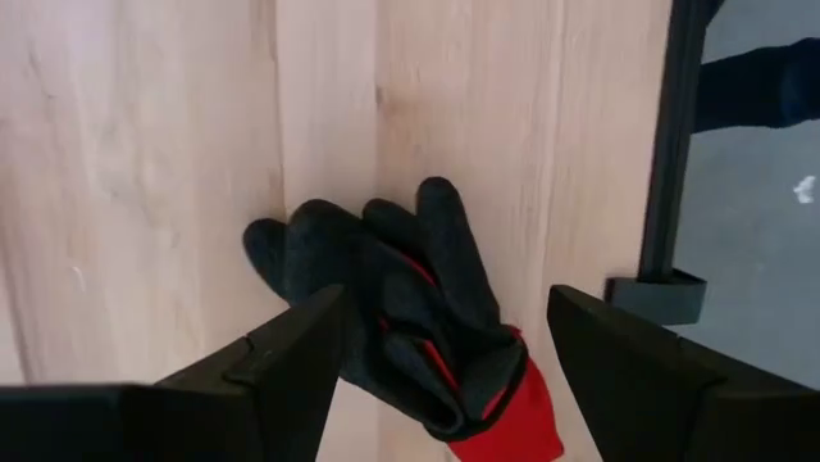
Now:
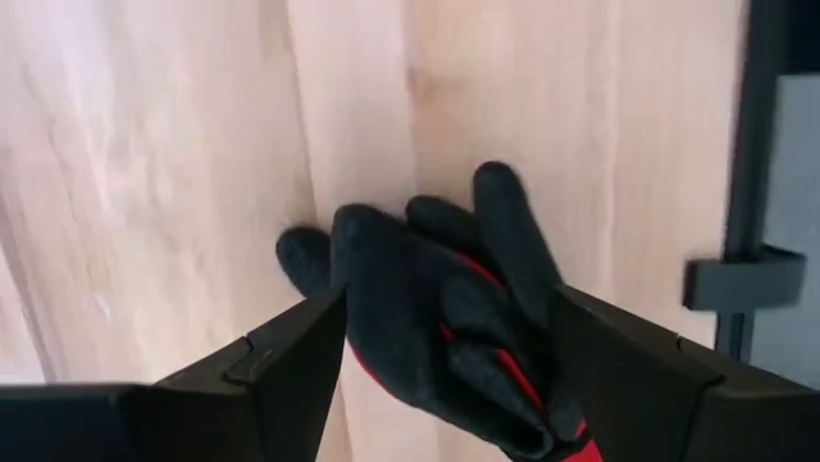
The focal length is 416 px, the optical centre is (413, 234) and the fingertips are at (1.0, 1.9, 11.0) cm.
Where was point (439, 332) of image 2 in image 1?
[377, 321]
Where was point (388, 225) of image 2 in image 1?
[344, 222]
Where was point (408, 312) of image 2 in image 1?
[352, 301]
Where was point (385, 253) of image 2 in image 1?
[334, 248]
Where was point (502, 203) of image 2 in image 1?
[441, 214]
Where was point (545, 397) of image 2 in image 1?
[459, 381]
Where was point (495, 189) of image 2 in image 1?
[435, 201]
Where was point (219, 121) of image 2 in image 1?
[205, 115]
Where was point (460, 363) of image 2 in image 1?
[391, 349]
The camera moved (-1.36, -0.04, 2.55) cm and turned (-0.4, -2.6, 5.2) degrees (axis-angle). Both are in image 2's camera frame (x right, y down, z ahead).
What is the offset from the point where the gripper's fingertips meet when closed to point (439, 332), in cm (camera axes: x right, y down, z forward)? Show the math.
Same point in image 1: (377, 321)
Lens distortion: small
Without the rotation = (377, 321) rotated by (0.4, 2.6, -5.2) degrees = (404, 320)
Disparity in x = 404 - 439 = -35 px
Pixels from centre = 404 - 413 = -9 px
Depth = (focal length * move right - pixels from centre * move ahead) / disparity = (416 * (-1.36) - (-9) * 2.55) / (-35) = (-565.76 - (-22.95)) / (-35) = -542.81 / (-35) = 15.5 cm
Right of the camera = (x - centre x) * depth / focal length = (439 - 413) * 15.5 / 416 = 1.0 cm
Down from the camera = (y - centre y) * depth / focal length = (332 - 234) * 15.5 / 416 = 3.7 cm
Offset = (right, down, depth) - fingertips = (1.0, 3.7, 15.5) - (1.0, 1.9, 11.0) = (0.0, 1.8, 4.5) cm
If I closed now, would that point be between the fingertips? no
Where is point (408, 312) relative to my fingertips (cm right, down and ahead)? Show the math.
Same point in image 1: (352, 301)
Lens distortion: small
Without the rotation = (352, 301) rotated by (0.4, 2.6, -5.2) degrees = (377, 302)
Disparity in x = 377 - 408 = -31 px
Pixels from centre = 377 - 413 = -36 px
Depth = (focal length * move right - pixels from centre * move ahead) / disparity = (416 * (-1.36) - (-36) * 2.55) / (-31) = (-565.76 - (-91.8)) / (-31) = -473.96 / (-31) = 15.3 cm
Right of the camera = (x - centre x) * depth / focal length = (408 - 413) * 15.3 / 416 = -0.2 cm
Down from the camera = (y - centre y) * depth / focal length = (312 - 234) * 15.3 / 416 = 2.9 cm
Offset = (right, down, depth) - fingertips = (-0.2, 2.9, 15.3) - (1.0, 1.9, 11.0) = (-1.2, 1.0, 4.3) cm
If I closed now, would that point be between the fingertips? no
